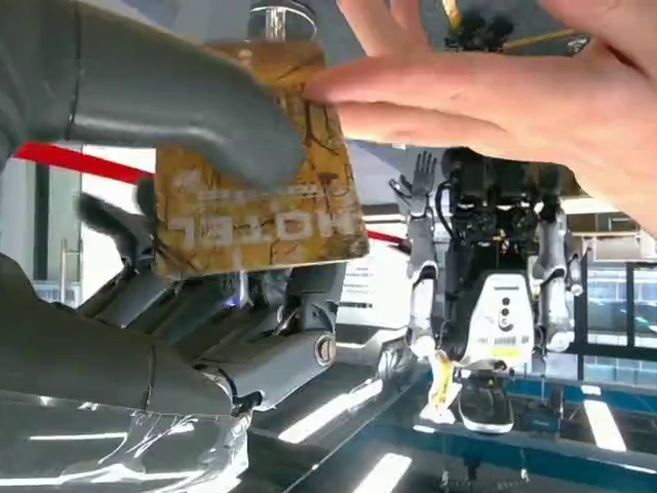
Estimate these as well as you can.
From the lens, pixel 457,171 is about 1.88m away.
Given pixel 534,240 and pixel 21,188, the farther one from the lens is pixel 21,188.
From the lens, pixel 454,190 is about 1.90m away.
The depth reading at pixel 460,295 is 1.87m.
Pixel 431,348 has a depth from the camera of 1.83m.
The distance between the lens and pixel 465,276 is 1.88m.
